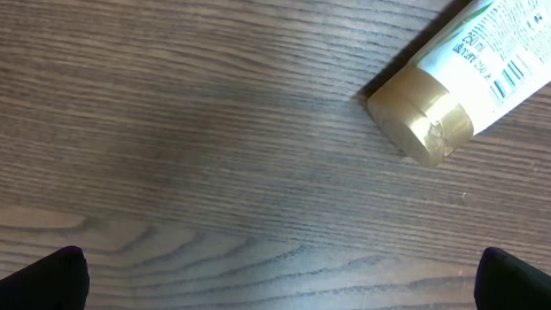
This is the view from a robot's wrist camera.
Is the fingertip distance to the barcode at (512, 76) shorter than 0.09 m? No.
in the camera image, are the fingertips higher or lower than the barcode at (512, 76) Lower.
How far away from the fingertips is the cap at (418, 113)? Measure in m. 0.110
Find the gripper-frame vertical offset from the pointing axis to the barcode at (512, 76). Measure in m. up: 0.022
